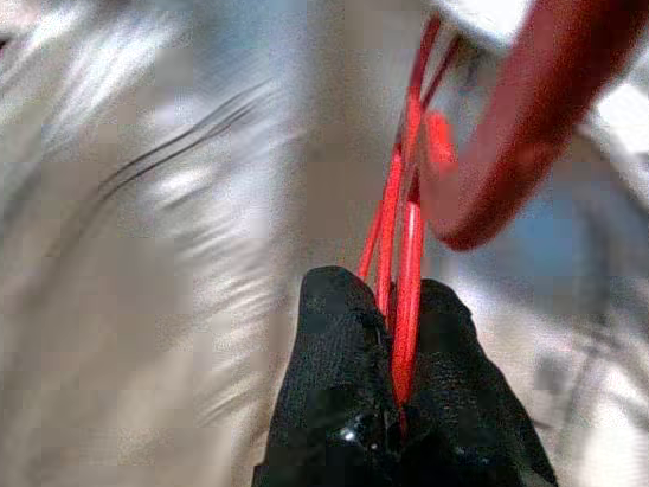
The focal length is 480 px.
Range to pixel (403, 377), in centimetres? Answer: 7 centimetres
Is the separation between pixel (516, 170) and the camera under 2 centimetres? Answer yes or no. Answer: No
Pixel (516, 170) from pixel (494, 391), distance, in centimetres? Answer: 3 centimetres
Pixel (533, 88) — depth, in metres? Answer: 0.05 metres
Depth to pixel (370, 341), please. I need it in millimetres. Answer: 67 millimetres
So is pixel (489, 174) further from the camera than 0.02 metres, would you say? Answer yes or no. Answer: Yes
